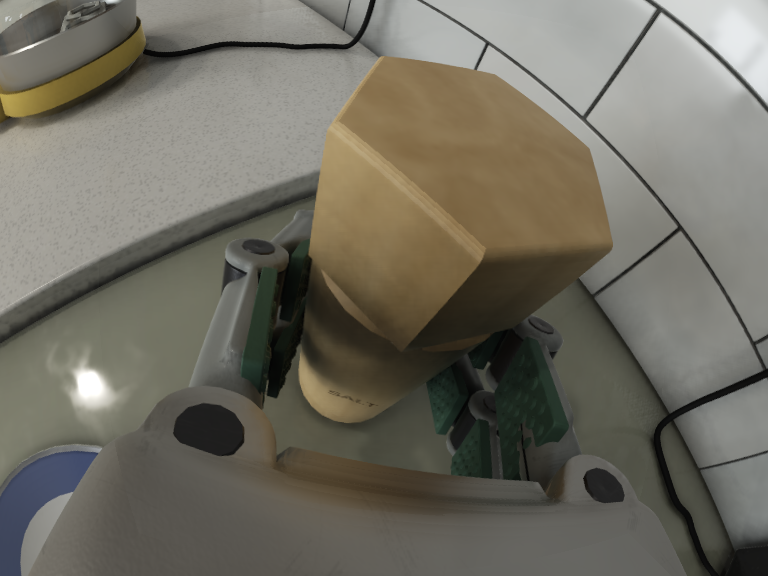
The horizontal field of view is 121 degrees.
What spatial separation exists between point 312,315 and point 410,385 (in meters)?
0.035

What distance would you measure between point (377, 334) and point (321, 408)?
0.103 metres

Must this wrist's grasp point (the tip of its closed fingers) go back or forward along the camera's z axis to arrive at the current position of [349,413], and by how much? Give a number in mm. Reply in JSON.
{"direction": "forward", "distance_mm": 18}

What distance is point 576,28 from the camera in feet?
0.602

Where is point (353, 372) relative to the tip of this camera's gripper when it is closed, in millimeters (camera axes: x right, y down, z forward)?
(-7, 14, -31)

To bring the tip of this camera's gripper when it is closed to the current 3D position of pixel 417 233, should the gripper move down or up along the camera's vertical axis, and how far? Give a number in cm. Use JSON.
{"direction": "up", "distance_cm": 1.6}

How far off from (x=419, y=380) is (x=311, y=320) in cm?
3.5

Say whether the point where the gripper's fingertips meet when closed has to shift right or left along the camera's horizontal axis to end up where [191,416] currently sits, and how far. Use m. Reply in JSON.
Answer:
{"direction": "left", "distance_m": 0.021}

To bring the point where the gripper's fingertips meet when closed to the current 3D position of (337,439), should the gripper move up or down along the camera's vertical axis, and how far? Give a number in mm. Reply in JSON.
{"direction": "down", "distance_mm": 72}

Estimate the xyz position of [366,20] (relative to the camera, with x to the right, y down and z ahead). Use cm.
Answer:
(-1.8, -28.2, 31.0)

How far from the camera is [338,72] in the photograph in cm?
31.7

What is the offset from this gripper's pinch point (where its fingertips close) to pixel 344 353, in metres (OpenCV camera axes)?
(-0.009, 0.007, -0.038)

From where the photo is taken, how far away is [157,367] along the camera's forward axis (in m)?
0.173

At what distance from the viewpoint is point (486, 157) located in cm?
5.1

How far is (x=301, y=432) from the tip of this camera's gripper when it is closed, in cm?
9.4

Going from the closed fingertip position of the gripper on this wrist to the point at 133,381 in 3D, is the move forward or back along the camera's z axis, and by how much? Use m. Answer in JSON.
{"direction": "forward", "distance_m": 0.036}

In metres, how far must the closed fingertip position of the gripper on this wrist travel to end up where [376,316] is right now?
0.060

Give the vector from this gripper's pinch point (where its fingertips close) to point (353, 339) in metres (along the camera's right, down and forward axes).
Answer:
(-0.006, 0.002, -0.048)

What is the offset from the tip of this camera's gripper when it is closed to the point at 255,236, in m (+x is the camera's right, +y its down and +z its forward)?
(-0.084, -0.043, 0.099)

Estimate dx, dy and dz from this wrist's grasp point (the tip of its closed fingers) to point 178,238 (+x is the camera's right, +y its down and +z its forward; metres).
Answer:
(-0.132, -0.041, 0.079)
